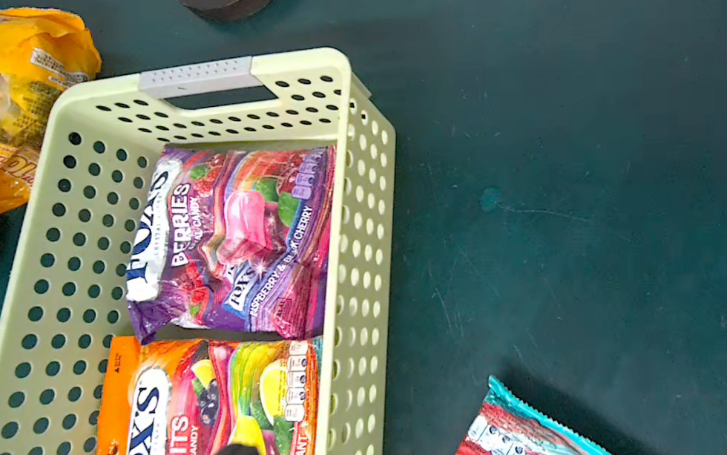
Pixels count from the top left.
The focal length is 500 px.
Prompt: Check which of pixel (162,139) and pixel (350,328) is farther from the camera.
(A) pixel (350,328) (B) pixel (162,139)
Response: B

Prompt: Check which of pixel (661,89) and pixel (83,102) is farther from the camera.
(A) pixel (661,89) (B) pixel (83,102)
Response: B

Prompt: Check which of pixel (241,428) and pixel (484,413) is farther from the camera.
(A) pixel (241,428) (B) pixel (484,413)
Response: A

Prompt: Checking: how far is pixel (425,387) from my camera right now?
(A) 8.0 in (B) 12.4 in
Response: B

